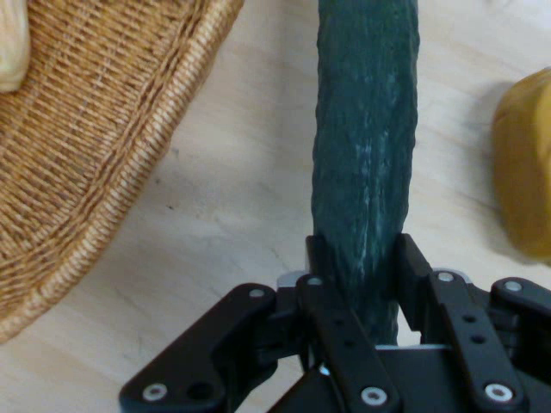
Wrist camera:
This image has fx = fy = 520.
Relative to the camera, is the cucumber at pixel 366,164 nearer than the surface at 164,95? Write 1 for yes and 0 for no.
1

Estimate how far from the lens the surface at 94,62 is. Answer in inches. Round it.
11 in

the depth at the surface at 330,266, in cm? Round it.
17 cm

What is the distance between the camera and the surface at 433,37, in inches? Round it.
11 in

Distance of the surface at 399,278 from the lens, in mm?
178 mm

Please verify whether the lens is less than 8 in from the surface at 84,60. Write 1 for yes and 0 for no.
0

